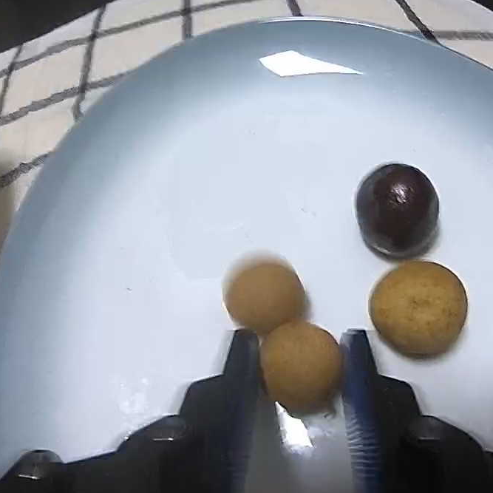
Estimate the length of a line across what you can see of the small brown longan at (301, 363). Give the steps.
Physical size ≈ 2.5 cm
Edge pixels: (294, 320), (309, 412)
Size in the image = √((309 − 294)² + (412 − 320)²) = 93 px
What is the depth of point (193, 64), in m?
0.189
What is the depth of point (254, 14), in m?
0.242
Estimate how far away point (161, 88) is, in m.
0.184
